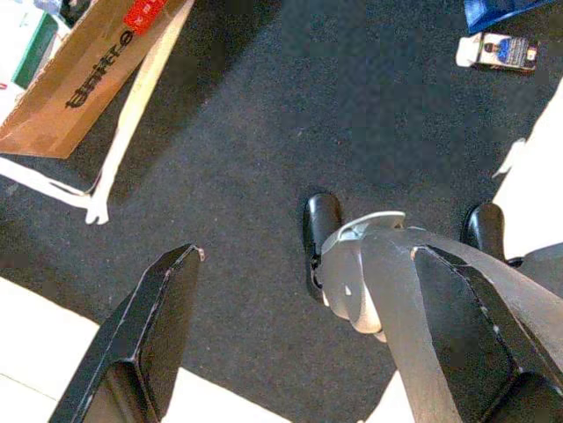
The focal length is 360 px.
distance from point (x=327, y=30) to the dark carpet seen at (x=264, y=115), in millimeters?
175 millimeters
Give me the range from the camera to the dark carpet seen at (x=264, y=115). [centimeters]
61.2 centimeters
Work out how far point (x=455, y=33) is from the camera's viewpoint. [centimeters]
59.9 centimeters
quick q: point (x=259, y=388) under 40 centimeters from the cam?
Nope
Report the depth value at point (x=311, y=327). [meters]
0.648 meters
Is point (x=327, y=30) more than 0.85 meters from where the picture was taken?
Nope
